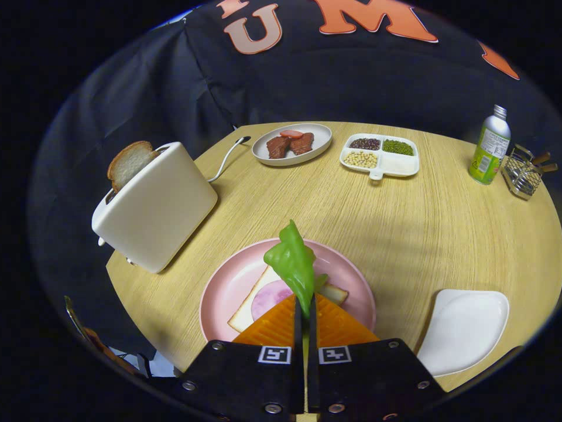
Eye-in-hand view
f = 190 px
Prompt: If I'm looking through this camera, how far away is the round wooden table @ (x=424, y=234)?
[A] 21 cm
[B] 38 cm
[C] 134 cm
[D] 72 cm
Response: A

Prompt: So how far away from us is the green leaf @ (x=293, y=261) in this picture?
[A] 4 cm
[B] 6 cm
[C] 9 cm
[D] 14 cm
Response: D

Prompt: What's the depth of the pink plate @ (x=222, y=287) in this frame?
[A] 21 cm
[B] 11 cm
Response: A

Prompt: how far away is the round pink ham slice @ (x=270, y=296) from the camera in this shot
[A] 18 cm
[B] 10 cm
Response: A

